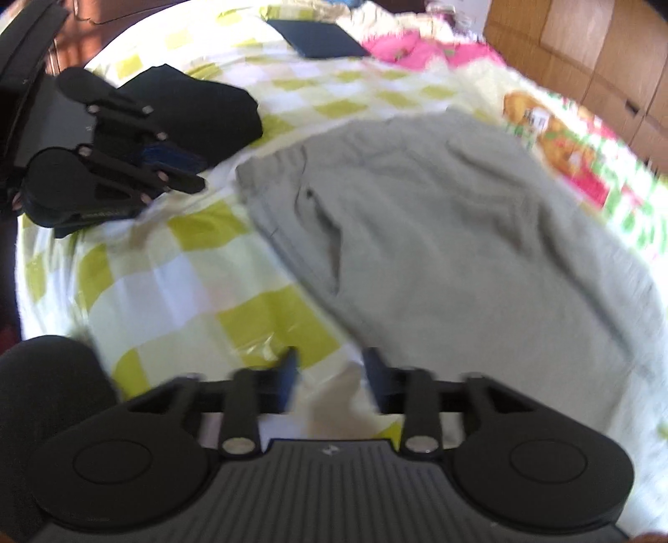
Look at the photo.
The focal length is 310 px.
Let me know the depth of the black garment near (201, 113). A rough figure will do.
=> approximately 0.27m
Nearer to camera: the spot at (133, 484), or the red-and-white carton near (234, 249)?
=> no red-and-white carton visible
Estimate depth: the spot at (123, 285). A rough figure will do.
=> approximately 0.18m
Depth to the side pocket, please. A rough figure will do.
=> approximately 0.22m
